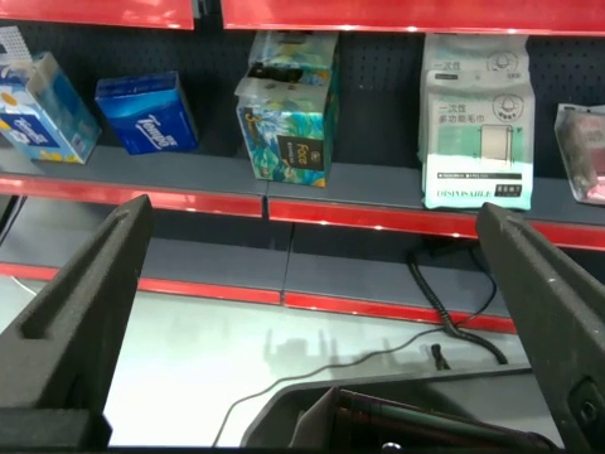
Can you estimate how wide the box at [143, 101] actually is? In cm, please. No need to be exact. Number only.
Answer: 14
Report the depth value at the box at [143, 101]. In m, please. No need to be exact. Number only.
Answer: 0.71
